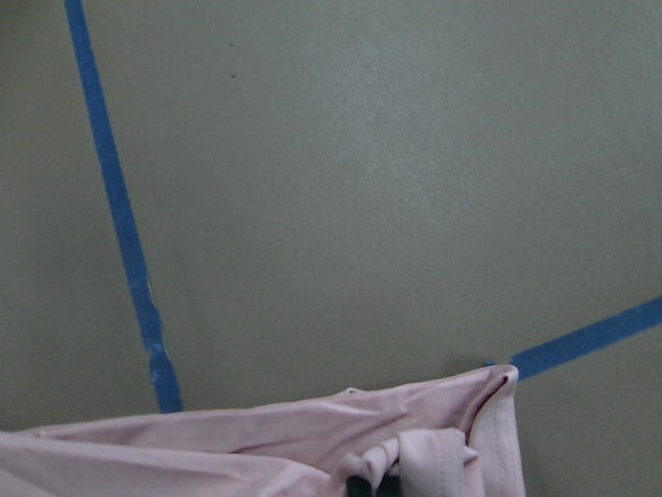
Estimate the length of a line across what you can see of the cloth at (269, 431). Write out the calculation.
Real span ≈ 20.0 cm
Opposite edges: (24, 431), (515, 431)
Span in pixels = 515 − 24 = 491 px
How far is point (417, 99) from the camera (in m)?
0.242
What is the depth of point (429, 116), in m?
0.239
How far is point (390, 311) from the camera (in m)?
0.207
